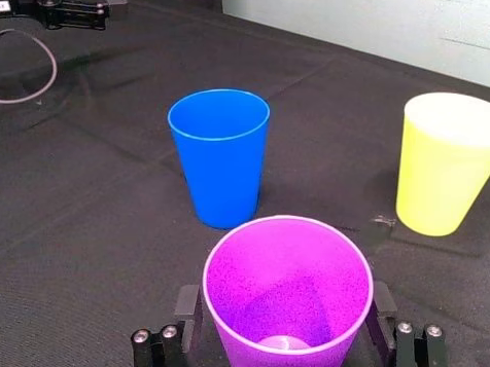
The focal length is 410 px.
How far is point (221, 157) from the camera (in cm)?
23.8
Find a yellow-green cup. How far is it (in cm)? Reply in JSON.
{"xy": [434, 156], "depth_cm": 23.5}
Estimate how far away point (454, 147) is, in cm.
22.3
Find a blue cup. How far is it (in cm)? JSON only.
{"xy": [217, 124], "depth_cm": 29.1}
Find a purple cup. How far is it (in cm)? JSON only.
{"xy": [288, 282], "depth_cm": 19.7}
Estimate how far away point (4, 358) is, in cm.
21.2
